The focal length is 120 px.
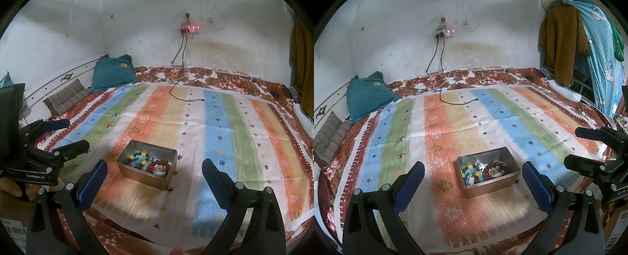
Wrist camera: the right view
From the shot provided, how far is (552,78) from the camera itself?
1047 millimetres

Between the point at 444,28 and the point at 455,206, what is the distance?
3.824 feet

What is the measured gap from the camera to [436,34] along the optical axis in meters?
0.75

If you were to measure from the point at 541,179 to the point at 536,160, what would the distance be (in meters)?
0.33

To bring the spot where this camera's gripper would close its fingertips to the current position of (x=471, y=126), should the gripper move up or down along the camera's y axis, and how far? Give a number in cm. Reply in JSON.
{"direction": "up", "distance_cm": 4.6}

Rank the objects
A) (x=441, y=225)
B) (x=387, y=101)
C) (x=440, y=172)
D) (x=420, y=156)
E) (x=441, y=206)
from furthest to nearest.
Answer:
1. (x=387, y=101)
2. (x=420, y=156)
3. (x=440, y=172)
4. (x=441, y=206)
5. (x=441, y=225)

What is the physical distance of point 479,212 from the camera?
0.773 feet

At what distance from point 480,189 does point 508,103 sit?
551 mm

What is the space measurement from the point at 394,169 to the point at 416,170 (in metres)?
0.32

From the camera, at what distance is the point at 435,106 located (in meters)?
0.63

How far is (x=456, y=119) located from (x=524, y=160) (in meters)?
0.34

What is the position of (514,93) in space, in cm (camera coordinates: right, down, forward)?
(29.5, -25.8, 81.3)

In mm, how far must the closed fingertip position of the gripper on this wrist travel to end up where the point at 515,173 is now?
177

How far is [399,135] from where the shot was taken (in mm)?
441

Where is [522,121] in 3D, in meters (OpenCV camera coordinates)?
(0.237, -0.040, 0.543)

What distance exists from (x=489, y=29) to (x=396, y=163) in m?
1.28

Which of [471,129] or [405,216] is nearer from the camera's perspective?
[405,216]

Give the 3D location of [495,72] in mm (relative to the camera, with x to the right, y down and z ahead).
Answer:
(216, -543, 1061)

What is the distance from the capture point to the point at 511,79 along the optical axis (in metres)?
1.03

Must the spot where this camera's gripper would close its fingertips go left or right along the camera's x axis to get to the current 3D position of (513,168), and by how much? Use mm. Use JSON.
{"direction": "right", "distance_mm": 106}

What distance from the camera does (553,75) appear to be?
1.05 m

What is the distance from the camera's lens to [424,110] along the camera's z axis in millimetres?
599

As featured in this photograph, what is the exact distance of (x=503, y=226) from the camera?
0.646 feet

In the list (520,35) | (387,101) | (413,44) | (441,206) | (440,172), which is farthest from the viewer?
(520,35)

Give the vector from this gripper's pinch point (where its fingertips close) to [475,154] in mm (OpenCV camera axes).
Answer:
(7, 32, 183)

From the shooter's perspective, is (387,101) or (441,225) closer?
(441,225)

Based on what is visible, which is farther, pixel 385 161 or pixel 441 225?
pixel 385 161
